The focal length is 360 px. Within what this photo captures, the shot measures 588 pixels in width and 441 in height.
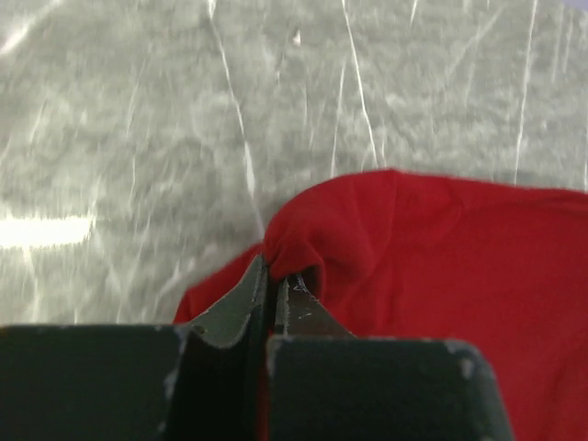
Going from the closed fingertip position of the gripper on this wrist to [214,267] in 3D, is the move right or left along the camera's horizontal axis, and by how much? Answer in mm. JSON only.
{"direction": "left", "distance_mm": 41}

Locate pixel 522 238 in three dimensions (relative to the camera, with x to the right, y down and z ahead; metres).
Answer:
(0.202, 0.014, 0.313)

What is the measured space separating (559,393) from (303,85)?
328 mm

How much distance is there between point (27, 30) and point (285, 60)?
14.2 cm

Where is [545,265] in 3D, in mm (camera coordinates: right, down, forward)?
(224, 37, 316)

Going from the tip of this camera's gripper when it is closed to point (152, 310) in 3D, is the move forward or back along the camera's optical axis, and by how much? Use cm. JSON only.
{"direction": "forward", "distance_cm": 5.0}

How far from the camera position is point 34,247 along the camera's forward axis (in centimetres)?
17.7

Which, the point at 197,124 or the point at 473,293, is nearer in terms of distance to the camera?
the point at 197,124

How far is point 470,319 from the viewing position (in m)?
0.29

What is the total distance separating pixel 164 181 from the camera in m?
0.20

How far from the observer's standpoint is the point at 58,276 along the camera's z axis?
181 millimetres

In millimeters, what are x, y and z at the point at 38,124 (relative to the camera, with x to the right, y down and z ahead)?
(-128, -50, 179)

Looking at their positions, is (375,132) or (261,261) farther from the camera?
(375,132)

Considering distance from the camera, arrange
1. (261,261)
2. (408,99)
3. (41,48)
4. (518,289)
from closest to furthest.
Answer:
1. (261,261)
2. (41,48)
3. (408,99)
4. (518,289)

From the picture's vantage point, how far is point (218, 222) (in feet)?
0.71

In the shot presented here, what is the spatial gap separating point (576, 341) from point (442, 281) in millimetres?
147

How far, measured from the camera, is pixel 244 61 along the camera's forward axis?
22.6cm

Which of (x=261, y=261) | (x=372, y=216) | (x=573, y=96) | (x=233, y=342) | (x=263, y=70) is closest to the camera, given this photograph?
(x=233, y=342)

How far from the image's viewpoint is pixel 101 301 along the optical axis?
7.43 inches

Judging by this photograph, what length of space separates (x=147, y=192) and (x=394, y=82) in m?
0.20

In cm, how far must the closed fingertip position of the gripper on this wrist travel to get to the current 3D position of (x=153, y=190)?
9.6

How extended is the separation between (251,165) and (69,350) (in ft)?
0.65

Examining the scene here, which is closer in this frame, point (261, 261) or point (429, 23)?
point (261, 261)

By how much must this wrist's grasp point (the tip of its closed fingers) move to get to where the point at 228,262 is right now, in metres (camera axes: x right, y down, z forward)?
(-0.033, 0.006, 0.069)

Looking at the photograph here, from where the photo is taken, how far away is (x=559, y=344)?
30.7cm

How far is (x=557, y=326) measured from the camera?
30.9cm

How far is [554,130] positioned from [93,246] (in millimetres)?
428
